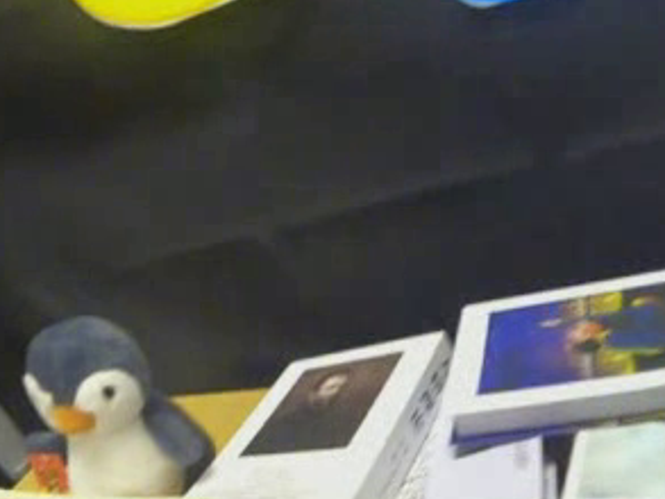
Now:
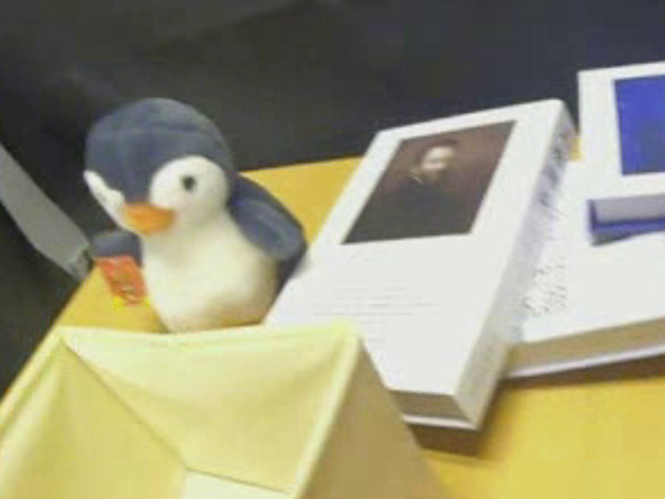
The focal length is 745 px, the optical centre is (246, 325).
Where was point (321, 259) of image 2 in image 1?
[221, 469]
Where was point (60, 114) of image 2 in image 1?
[18, 329]
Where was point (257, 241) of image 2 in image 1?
[166, 449]
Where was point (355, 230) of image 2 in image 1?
[252, 445]
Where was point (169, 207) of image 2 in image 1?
[90, 411]
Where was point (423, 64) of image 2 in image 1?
[337, 305]
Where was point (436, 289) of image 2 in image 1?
[315, 492]
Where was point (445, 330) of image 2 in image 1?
out of view
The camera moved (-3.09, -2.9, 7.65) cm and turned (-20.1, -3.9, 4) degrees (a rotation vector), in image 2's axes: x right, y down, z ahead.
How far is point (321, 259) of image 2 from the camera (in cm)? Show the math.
Match in image 1: (221, 469)
Lens distortion: too large to triangulate
Depth ≈ 53.3 cm
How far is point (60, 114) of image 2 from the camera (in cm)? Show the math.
Match in image 1: (18, 329)
Lens distortion: too large to triangulate
Depth ≈ 102.0 cm
